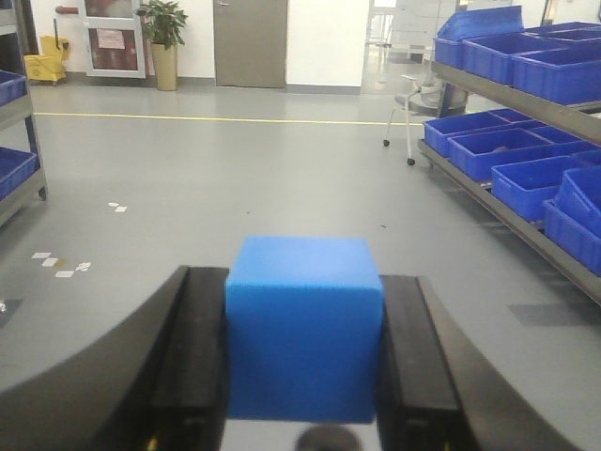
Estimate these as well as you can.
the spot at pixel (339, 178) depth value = 308 centimetres
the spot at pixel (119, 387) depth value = 7 centimetres
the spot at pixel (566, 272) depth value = 182 centimetres
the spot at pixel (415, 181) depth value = 305 centimetres
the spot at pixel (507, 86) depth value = 220 centimetres
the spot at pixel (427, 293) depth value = 11 centimetres
